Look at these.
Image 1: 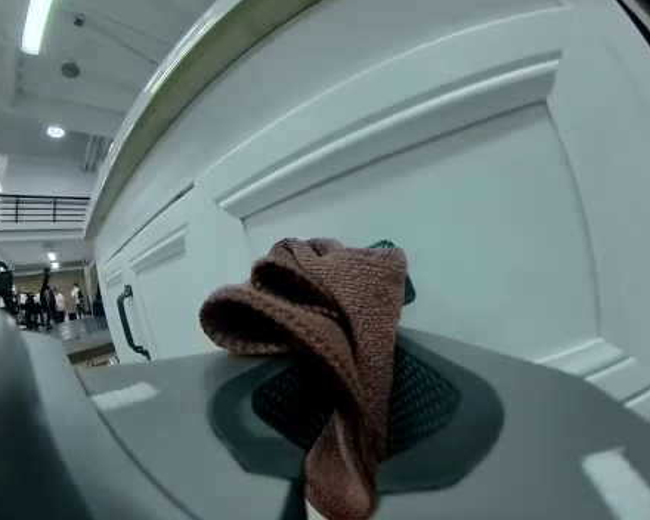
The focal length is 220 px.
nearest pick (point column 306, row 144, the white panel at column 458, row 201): The white panel at column 458, row 201
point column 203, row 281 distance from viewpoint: 0.201 m
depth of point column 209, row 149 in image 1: 0.177 m
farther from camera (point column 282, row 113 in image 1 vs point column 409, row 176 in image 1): Point column 282, row 113 in image 1
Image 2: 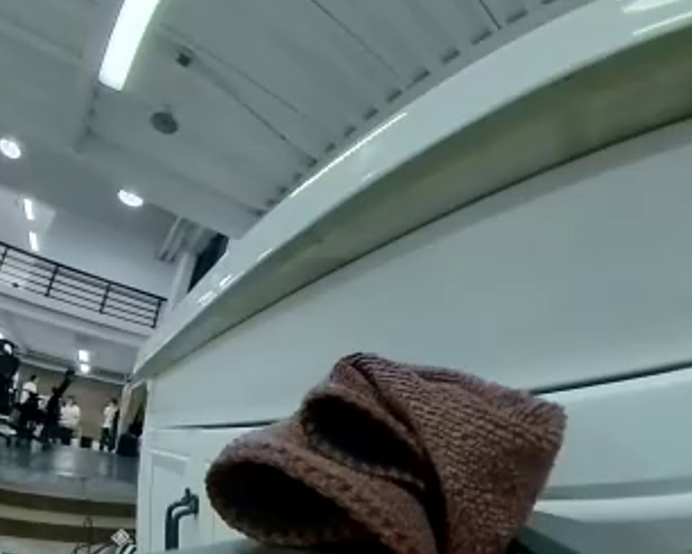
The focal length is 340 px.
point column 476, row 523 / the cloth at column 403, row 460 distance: 0.025 m
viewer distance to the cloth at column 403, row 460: 0.077 m
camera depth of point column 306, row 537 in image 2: 0.071 m
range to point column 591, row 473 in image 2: 0.070 m
